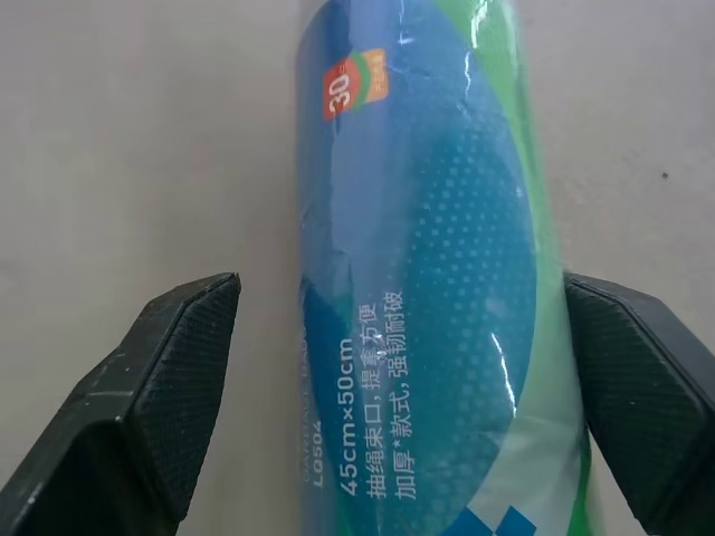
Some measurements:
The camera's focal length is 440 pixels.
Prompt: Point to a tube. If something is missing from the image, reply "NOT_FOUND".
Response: (x=430, y=280)

